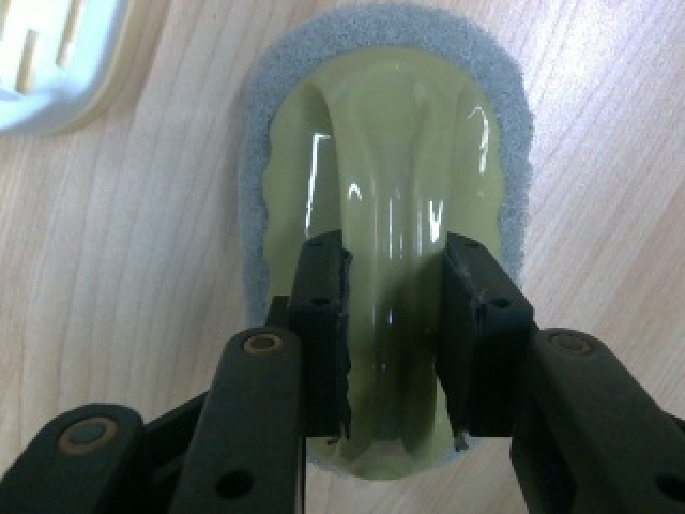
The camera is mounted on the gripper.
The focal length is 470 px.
**Question:** Compare the depth of point (596, 279) and the sponge at (386, 140). Which is farther?
**Answer:** point (596, 279)

**Question:** Check which of point (227, 97) and point (127, 360) is farther from the camera.
**Answer:** point (127, 360)

**Question:** Can you tell how far point (153, 187) is from the camera? Answer in metres. Leave out the unit.
**Answer:** 0.150

**Question:** Depth estimate for point (591, 313), please. Answer in metres. Leave out the unit.
**Answer:** 0.154

**Question:** What is the distance between the camera and point (649, 262)? Answer in metres. Leave out the unit.
**Answer:** 0.149

